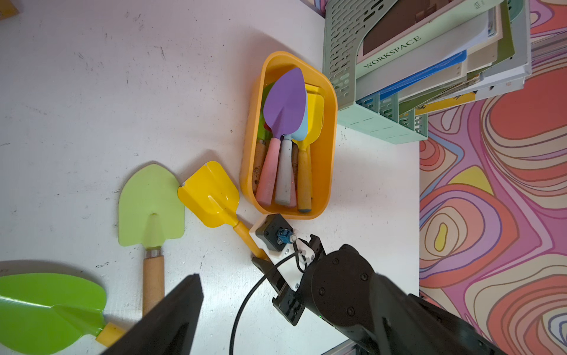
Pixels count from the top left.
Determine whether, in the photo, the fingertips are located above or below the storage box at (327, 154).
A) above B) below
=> B) below
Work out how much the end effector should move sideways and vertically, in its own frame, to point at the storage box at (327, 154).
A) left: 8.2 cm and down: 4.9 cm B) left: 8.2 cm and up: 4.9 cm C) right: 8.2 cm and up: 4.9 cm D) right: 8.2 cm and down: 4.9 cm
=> D) right: 8.2 cm and down: 4.9 cm
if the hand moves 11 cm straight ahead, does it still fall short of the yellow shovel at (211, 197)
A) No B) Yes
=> B) Yes
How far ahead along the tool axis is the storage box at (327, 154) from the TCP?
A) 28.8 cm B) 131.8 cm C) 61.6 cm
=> A) 28.8 cm
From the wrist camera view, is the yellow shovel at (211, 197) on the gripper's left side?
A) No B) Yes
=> B) Yes
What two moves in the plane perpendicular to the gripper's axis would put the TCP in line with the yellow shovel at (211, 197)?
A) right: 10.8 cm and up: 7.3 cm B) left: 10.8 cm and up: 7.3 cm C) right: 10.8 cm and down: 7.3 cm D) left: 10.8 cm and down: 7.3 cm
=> D) left: 10.8 cm and down: 7.3 cm
